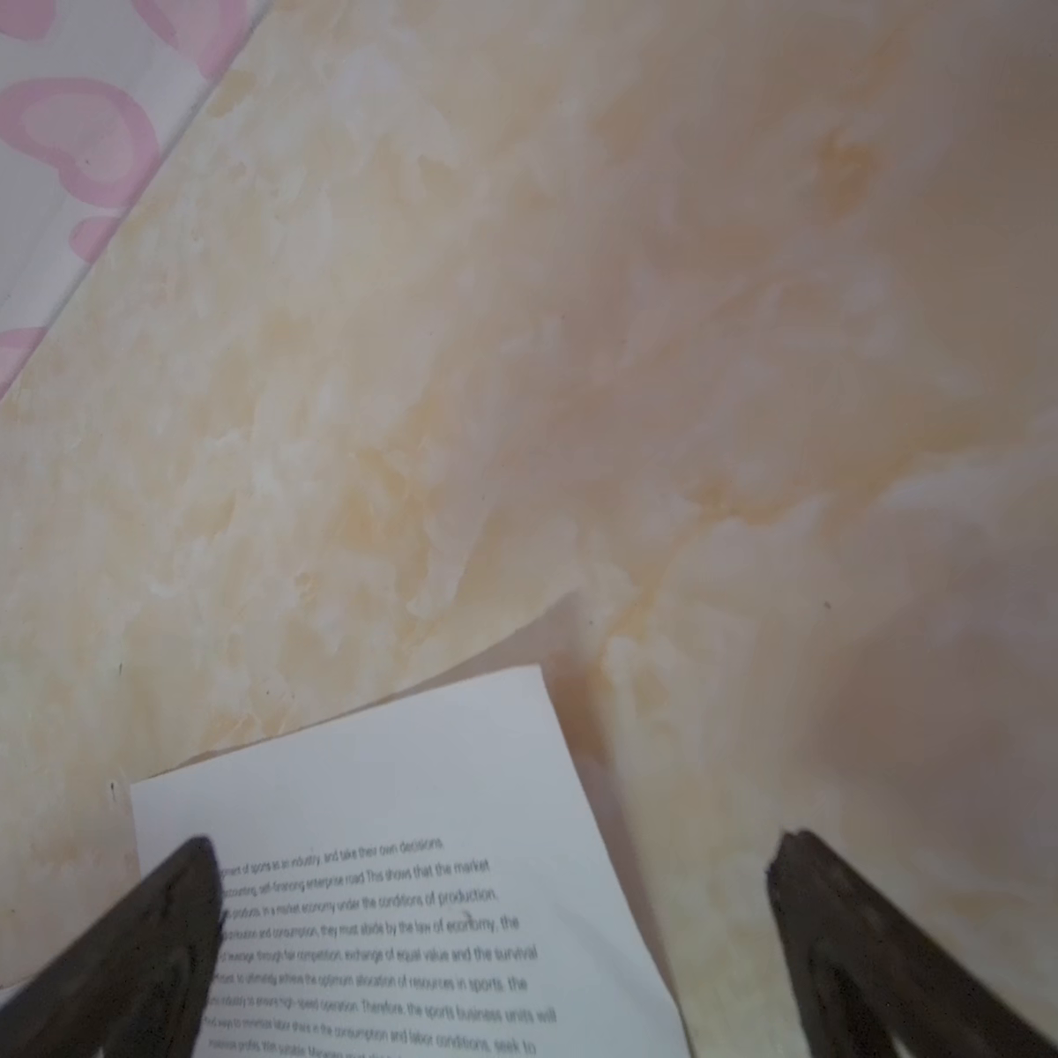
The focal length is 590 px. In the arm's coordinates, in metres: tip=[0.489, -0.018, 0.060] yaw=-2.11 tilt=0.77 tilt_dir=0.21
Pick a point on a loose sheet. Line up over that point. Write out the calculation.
Loose sheet: pixel (405, 788)
Spot straight below the gripper: (602, 784)
Error right in the image: about -0.057 m
Error up in the image: about -0.011 m
Image right, in the arm's axes = (cos(yaw), sin(yaw)) = (cos(-2.11), sin(-2.11)) = (-0.513, -0.858)
Image up, in the arm's axes = (-sin(yaw), cos(yaw)) = (0.858, -0.513)
Move = error right * image right + error up * image up = -0.057 * (-0.513, -0.858) + (-0.011) * (0.858, -0.513) = (0.020, 0.055) m
New position = tip + move = (0.489, -0.018) + (0.020, 0.055) = (0.509, 0.037) m
Distance to move = sqrt(0.020^2 + 0.055^2) = 0.059 m
Lined up to begin with (within 0.02 m)? 0.059 >= 0.02, so no
